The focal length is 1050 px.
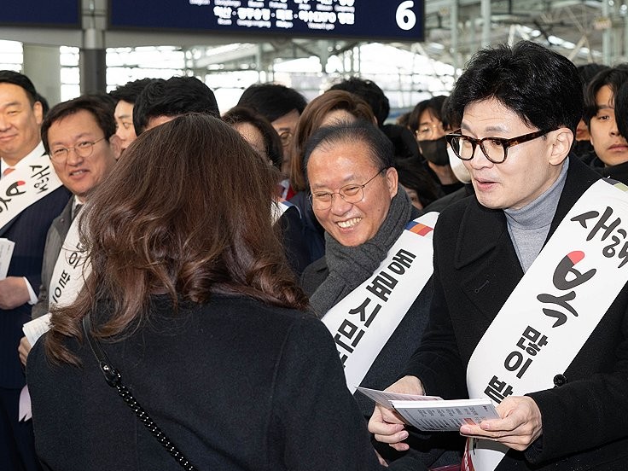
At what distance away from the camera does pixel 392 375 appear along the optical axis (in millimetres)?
2634

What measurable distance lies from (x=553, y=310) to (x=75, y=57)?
29.4m

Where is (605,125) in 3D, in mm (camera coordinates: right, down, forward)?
(1110, -417, 4017)

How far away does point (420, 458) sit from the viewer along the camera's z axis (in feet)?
8.01

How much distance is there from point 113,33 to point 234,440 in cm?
564

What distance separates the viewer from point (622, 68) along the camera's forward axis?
4158 mm

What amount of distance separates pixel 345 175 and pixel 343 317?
37 centimetres

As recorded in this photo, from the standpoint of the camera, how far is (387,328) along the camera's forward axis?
2.64 metres

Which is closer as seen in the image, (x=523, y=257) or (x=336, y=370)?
(x=336, y=370)

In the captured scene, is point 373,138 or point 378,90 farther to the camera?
point 378,90

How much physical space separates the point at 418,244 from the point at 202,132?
1.10 metres

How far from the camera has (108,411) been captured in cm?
165

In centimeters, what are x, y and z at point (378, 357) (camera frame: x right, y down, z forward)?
(16, 31, 265)

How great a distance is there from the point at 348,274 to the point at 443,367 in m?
0.48

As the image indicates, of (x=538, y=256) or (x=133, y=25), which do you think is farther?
(x=133, y=25)

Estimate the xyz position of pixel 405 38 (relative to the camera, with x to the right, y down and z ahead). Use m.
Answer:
(0.75, -1.60, 8.55)

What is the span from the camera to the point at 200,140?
5.61 ft

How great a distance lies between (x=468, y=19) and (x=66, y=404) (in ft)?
77.8

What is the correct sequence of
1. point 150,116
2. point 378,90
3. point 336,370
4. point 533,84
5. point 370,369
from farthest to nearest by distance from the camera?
point 378,90
point 150,116
point 370,369
point 533,84
point 336,370

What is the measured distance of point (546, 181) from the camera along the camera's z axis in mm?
2226

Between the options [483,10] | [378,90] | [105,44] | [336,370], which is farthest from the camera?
[483,10]

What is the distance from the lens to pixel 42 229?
12.8 ft

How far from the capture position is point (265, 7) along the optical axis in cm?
819
